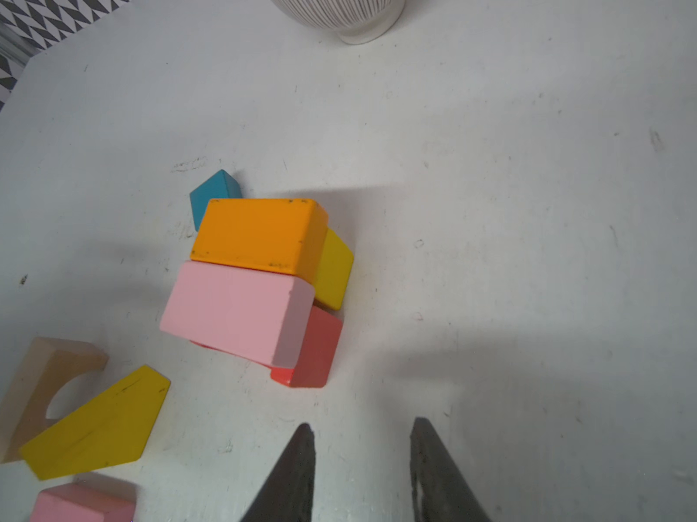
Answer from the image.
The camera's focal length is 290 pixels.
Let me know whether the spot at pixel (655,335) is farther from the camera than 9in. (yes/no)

no

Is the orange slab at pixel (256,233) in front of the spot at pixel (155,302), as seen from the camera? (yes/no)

yes

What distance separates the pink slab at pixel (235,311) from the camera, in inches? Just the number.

4.2

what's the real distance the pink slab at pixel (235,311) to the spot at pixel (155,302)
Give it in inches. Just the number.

4.7

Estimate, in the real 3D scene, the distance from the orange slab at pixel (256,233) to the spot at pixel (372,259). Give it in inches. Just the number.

2.1

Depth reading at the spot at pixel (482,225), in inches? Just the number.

5.0

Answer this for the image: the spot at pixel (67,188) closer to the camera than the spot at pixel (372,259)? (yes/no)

no

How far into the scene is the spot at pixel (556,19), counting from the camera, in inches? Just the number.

5.8

